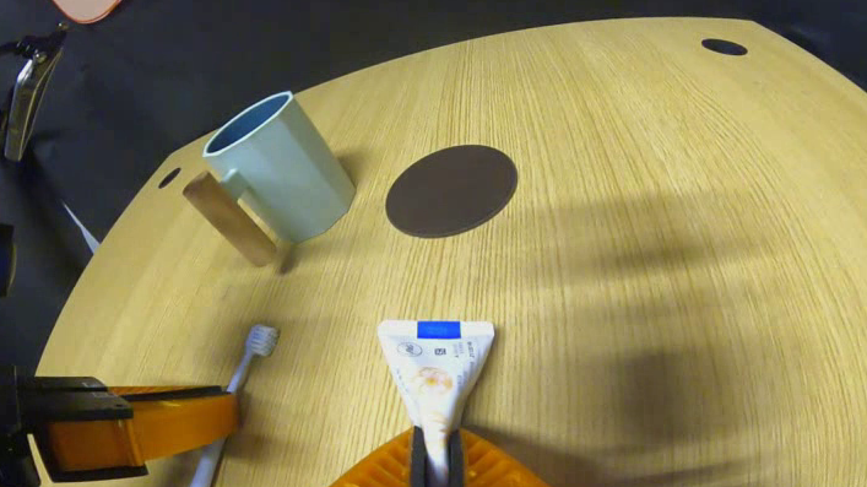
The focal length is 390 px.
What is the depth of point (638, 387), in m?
0.14
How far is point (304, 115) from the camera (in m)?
0.24
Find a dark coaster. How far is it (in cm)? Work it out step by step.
Pixel: (453, 188)
Opposite edges: (387, 215), (515, 167)
Size in the image = √((515 − 387)² + (215 − 167)²) = 137 px
Actual size ≈ 9.4 cm
Depth = focal length × actual size / size in the image = 390 × 9.4 / 137 = 26.8 cm
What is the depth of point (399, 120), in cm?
34.6
